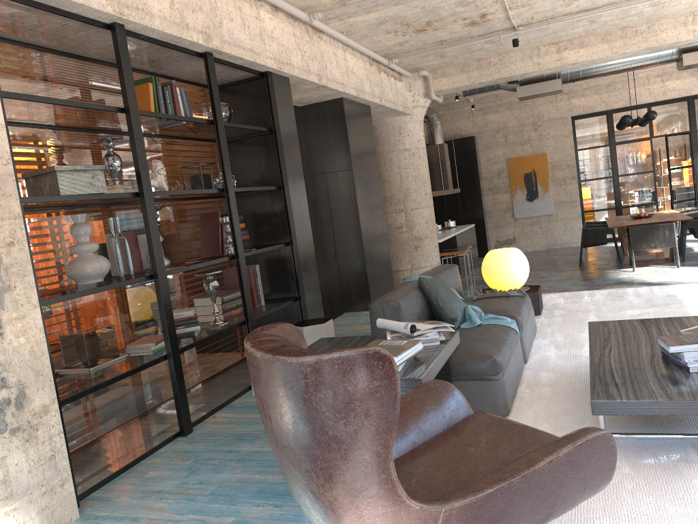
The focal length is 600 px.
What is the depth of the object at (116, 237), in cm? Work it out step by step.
Edges: (111, 217), (124, 279)
True size ≈ 42.9 cm
Size in pixels = √((124 - 111)² + (279 - 217)²) = 63 px
Depth = focal length × true size / size in pixels = 600 × 42.9 / 63 = 408.6 cm
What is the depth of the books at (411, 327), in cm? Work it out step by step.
Edges: (377, 325), (455, 330)
True size ≈ 41.1 cm
Size in pixels = √((455 - 377)² + (330 - 325)²) = 78 px
Depth = focal length × true size / size in pixels = 600 × 41.1 / 78 = 316.2 cm
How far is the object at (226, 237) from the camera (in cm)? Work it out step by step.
Edges: (224, 215), (230, 254)
True size ≈ 31.9 cm
Size in pixels = √((230 - 224)² + (254 - 215)²) = 39 px
Depth = focal length × true size / size in pixels = 600 × 31.9 / 39 = 490.8 cm
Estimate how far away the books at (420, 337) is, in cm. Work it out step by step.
Edges: (386, 335), (445, 337)
True size ≈ 30.0 cm
Size in pixels = √((445 - 386)² + (337 - 335)²) = 59 px
Depth = focal length × true size / size in pixels = 600 × 30.0 / 59 = 305.1 cm
